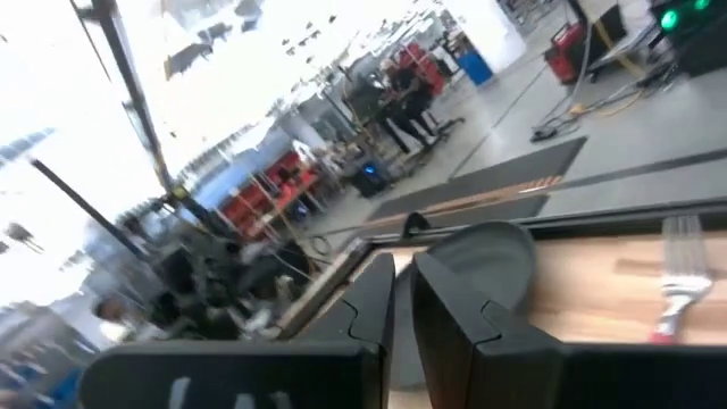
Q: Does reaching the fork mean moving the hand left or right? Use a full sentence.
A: The fork is positioned to the gripper's right.
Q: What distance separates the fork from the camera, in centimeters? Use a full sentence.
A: The z-distance from the camera to the fork is 27.7 cm.
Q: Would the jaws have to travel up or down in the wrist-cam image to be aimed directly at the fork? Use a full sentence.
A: In the wrist camera frame, the gripper points at the fork by going down.
